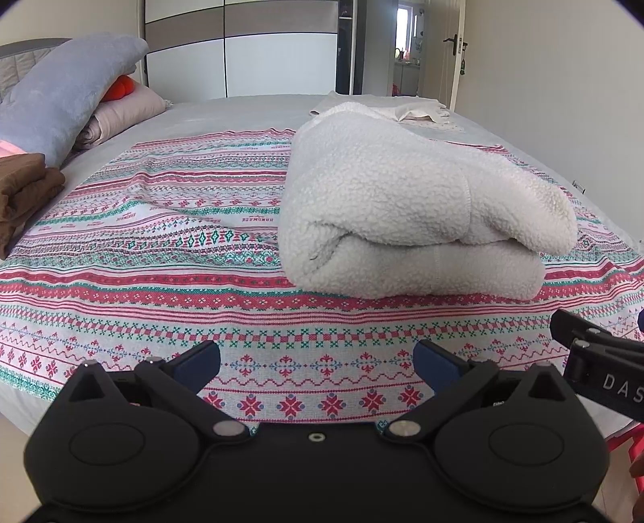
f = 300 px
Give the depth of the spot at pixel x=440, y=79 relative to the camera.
1.91 m
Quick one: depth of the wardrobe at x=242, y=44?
1.71 m
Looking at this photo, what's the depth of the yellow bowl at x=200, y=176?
Can't see any yellow bowl
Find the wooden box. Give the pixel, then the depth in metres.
Can't see any wooden box
